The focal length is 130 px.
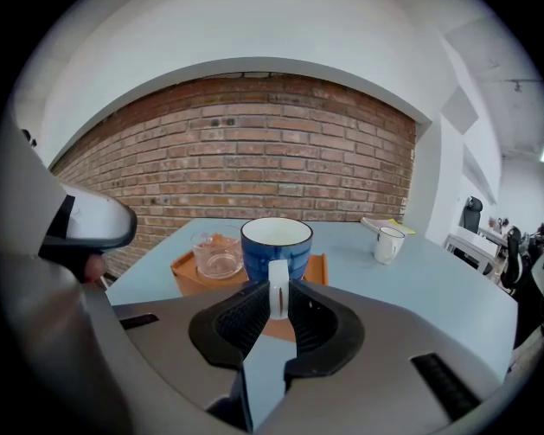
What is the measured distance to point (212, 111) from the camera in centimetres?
45.9

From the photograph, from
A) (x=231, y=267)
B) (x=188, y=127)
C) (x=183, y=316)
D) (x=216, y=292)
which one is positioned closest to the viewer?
(x=183, y=316)

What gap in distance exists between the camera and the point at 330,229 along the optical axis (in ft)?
1.753

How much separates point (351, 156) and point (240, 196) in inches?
22.01

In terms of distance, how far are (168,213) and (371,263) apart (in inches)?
35.56

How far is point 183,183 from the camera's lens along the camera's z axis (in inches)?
21.97

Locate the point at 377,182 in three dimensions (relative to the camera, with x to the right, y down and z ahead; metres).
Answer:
(0.556, -0.186, 0.561)

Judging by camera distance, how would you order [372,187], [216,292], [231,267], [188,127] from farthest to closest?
[372,187]
[188,127]
[231,267]
[216,292]

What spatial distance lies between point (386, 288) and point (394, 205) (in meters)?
0.654

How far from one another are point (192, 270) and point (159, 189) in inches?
24.86

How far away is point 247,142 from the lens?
510 mm

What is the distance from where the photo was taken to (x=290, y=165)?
21.40 inches

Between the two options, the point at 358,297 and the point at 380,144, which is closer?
the point at 358,297

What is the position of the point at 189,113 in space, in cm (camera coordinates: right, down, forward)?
(-38.2, -47.3, 45.5)

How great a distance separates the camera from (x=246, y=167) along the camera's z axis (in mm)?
545

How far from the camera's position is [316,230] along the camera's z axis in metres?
0.526

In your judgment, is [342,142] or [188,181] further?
[188,181]

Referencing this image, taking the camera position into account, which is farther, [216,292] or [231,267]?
[231,267]

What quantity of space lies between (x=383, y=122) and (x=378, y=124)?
0.142 ft

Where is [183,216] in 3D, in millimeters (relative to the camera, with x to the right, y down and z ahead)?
(-454, -5, 609)

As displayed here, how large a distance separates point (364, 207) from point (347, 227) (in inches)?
6.92

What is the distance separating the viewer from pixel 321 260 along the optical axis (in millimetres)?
223

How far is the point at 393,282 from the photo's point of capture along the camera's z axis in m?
0.228
